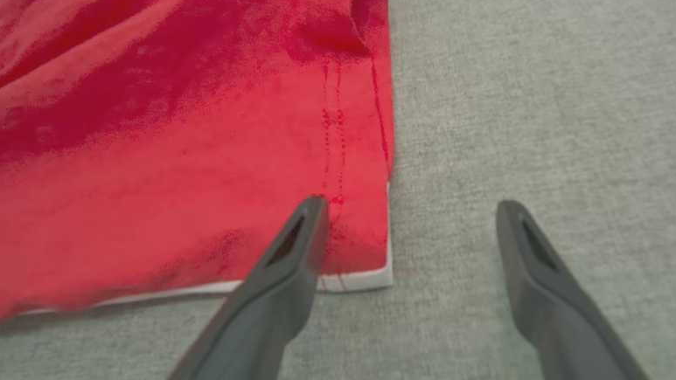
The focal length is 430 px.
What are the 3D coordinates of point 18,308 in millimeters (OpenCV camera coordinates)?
(-86, 32, 131)

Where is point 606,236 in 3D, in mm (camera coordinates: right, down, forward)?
(68, 12, 98)

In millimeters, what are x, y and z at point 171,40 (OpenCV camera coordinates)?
(-55, -51, 155)

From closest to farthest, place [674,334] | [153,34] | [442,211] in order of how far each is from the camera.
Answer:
[674,334] < [442,211] < [153,34]

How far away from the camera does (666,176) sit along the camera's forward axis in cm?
10.2

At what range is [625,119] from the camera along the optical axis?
11.5cm

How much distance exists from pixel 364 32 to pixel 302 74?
28mm

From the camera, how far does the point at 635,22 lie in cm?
13.8

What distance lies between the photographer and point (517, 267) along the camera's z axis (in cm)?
8.1

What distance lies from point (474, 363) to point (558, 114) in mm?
80

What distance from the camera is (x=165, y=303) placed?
126mm

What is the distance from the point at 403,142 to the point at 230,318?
78 mm

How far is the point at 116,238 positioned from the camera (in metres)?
0.13

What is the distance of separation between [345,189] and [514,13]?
103mm

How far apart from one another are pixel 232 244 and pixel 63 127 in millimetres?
82

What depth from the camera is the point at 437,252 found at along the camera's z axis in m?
0.11

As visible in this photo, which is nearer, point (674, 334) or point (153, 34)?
point (674, 334)

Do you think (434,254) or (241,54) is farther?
(241,54)

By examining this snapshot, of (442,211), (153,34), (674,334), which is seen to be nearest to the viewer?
(674,334)

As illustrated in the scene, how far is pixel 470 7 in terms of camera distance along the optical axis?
0.551ft

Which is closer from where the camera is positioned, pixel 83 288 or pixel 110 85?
pixel 83 288

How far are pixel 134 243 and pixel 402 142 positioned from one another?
0.268ft

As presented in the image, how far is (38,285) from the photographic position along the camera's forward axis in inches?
5.17
